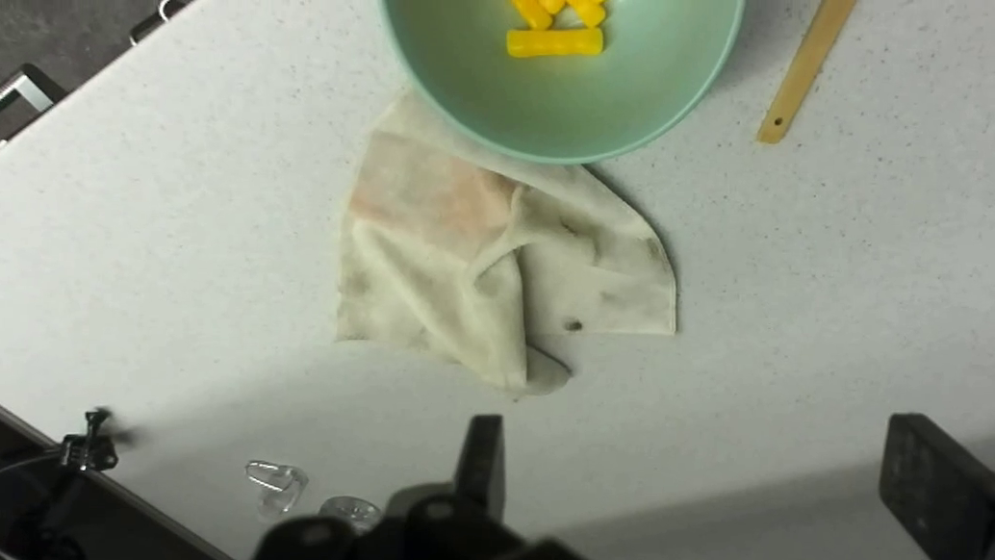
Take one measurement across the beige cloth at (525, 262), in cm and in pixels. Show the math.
Real size ≈ 25.9 cm
Opposite edges: (348, 208), (675, 308)
Apparent size = √((675 - 348)² + (308 - 208)²) = 342 px
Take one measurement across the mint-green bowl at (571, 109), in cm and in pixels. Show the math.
Real size ≈ 14.9 cm
Opposite edges: (414, 81), (712, 81)
Apparent size = 712 - 414 = 298 px
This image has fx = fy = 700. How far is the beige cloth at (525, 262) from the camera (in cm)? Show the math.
Distance = focal length · real size / apparent size = 700 · 25.9 / 342 = 53.0 cm
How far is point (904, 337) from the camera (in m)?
0.559
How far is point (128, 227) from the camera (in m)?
0.565
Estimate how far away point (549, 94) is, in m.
0.410
